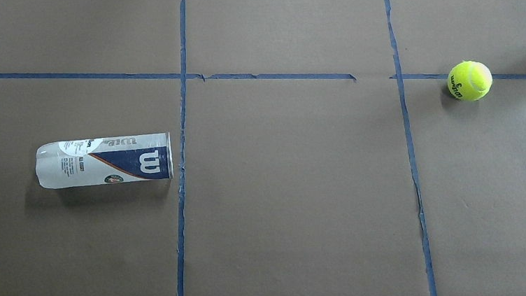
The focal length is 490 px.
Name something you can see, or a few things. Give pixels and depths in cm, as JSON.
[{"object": "yellow tennis ball", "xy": [467, 80], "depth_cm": 83.4}, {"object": "clear Wilson tennis ball can", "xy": [102, 159], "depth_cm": 76.2}]
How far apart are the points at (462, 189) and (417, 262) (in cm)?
15.1
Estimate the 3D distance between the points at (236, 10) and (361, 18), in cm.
24.2
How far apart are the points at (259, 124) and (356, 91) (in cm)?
19.3
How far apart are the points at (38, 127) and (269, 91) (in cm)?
41.8
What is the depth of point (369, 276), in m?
0.775
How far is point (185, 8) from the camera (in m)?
0.946
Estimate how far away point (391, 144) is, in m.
0.854
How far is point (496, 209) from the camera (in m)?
0.817
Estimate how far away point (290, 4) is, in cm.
95.6
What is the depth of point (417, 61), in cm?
90.7
